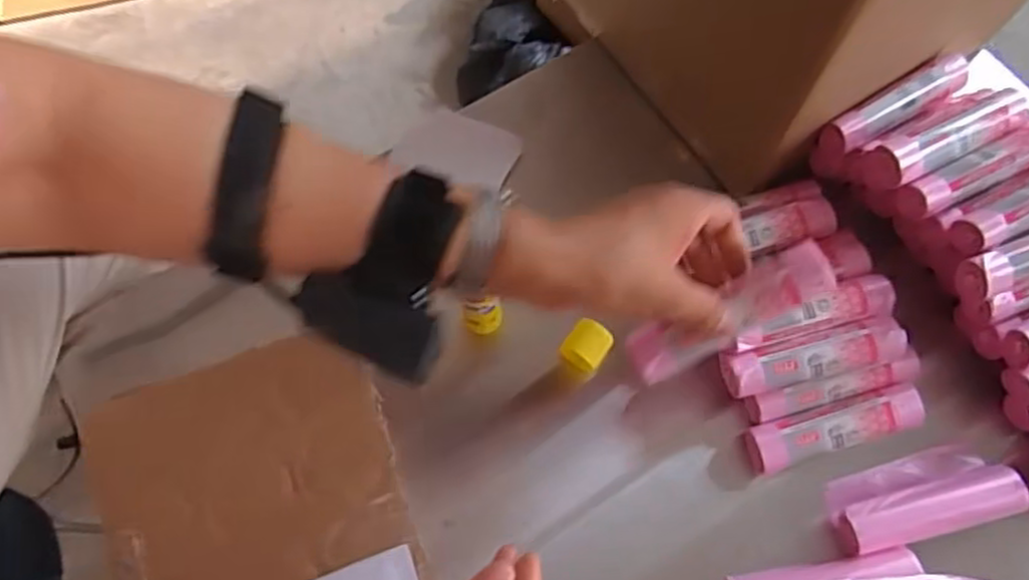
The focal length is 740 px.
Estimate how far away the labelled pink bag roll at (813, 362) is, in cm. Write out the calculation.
Edge pixels: (723, 378), (906, 335)
Actual size ≈ 13.2 cm
Apparent size = √((906 − 723)² + (378 − 335)²) = 188 px
Depth = focal length × actual size ÷ apparent size = 740 × 13.2 ÷ 188 = 52.0 cm
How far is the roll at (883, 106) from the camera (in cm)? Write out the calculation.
Edge pixels: (820, 149), (967, 60)
Actual size ≈ 12.9 cm
Apparent size = √((967 − 820)² + (149 − 60)²) = 172 px
Depth = focal length × actual size ÷ apparent size = 740 × 12.9 ÷ 172 = 55.5 cm
